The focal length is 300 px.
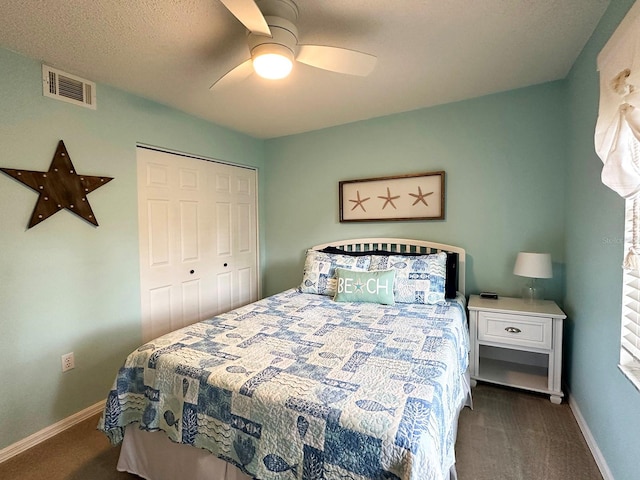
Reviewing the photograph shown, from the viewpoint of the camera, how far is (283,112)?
114 inches

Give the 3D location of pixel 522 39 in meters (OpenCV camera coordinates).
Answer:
(1.19, -1.18, 1.79)

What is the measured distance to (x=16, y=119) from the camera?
182 cm

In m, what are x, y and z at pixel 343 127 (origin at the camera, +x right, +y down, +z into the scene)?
(0.25, -1.21, 3.27)

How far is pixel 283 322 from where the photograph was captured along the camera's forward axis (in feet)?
6.48

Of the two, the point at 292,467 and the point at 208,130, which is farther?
the point at 208,130

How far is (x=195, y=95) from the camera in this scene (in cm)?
248

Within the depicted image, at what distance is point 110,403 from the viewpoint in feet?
4.92

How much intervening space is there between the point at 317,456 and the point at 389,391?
0.34m

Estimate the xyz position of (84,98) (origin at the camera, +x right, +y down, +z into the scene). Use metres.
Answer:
(-1.65, -0.99, 2.13)

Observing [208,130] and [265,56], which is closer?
[265,56]

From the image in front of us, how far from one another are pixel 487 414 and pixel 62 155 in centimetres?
335

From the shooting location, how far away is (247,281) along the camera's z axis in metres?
3.63

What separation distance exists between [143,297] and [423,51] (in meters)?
2.78

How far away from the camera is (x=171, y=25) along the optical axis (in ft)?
5.30

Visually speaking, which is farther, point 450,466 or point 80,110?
point 80,110

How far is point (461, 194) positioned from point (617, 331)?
5.16ft

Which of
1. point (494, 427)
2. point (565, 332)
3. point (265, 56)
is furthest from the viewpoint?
point (565, 332)

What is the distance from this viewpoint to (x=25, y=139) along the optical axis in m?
1.86

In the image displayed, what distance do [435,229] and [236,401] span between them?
232 centimetres

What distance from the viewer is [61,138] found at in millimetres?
2021

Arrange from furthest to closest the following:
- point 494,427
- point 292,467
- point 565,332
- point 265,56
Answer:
point 565,332, point 494,427, point 265,56, point 292,467

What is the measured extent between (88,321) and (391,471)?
2.26 metres
